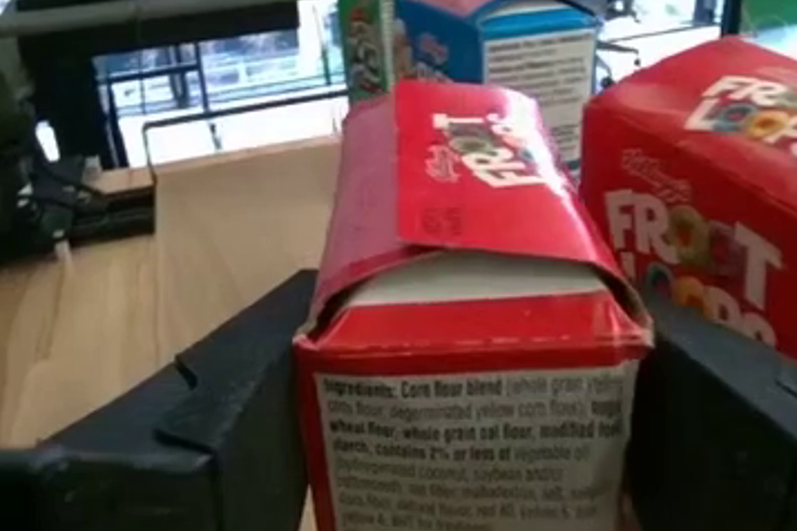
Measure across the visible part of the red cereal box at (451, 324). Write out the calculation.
True span: about 3.9 cm
Opposite edges: (302, 324), (653, 324)
Span in pixels = 653 - 302 = 351 px
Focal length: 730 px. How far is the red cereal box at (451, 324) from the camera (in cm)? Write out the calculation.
Depth = focal length * true span / span in pixels = 730 * 3.9 / 351 = 8.1 cm
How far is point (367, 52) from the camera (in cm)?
38.0
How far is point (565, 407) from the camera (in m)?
0.078
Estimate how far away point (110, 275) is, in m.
0.629
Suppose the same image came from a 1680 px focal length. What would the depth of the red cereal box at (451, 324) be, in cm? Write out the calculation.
Depth = focal length * true span / span in pixels = 1680 * 3.9 / 351 = 18.7 cm
